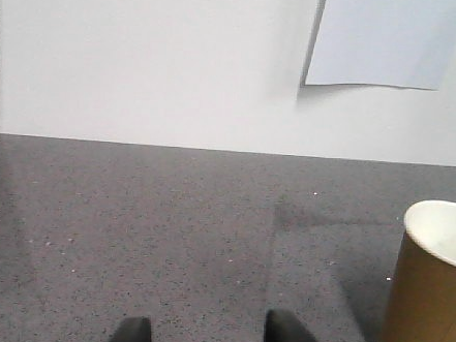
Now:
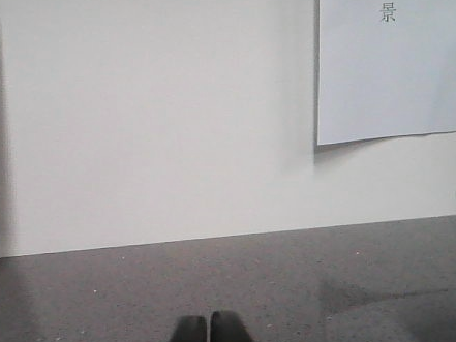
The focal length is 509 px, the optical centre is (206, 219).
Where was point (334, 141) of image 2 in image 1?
[320, 82]
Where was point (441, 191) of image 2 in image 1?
[402, 141]
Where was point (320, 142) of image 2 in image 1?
[307, 81]
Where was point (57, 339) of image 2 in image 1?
[47, 244]
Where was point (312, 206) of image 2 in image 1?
[286, 134]
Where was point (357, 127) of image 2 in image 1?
[345, 70]
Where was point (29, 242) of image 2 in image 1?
[12, 122]
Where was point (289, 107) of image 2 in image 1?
[286, 38]
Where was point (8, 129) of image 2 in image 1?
[0, 7]
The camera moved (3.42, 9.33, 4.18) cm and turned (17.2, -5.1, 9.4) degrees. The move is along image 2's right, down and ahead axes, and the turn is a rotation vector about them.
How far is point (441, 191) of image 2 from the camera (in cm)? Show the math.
In image 1: (402, 141)
Lens distortion: small
Corrected for the turn = (402, 141) rotated by (-17.2, 5.1, -9.4) degrees = (450, 258)
Parallax in y = 258 - 191 = 67 px
Pixels from centre = 258 - 219 = 39 px
Depth = (focal length * move down - pixels from centre * move ahead) / parallax = (509 * 9.33 - 39 * 4.18) / 67 = (4748.97 - 163.02) / 67 = 4585.95 / 67 = 68.4 cm
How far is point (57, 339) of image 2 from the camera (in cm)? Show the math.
In image 1: (47, 244)
Lens distortion: small
Corrected for the turn = (47, 244) rotated by (-17.2, 5.1, -9.4) degrees = (106, 425)
Parallax in y = 425 - 339 = 86 px
Pixels from centre = 425 - 219 = 206 px
Depth = (focal length * move down - pixels from centre * move ahead) / parallax = (509 * 9.33 - 206 * 4.18) / 86 = (4748.97 - 861.08) / 86 = 3887.89 / 86 = 45.2 cm
